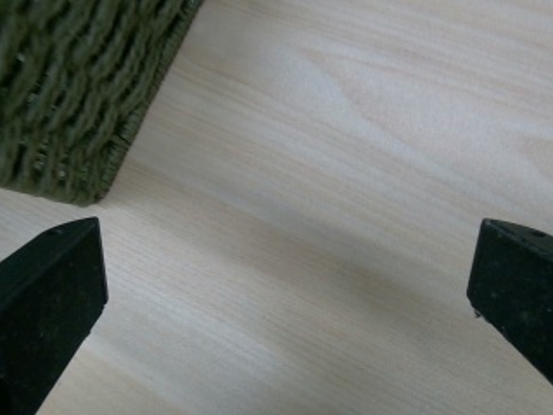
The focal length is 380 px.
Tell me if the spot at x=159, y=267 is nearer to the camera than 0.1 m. no
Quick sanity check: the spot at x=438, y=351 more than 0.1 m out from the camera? yes
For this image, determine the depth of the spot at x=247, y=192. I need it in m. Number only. 0.152
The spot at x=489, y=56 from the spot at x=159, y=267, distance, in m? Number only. 0.152
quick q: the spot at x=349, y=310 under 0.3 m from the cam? yes
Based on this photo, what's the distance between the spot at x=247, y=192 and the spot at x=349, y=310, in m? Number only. 0.060
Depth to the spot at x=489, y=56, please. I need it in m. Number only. 0.144
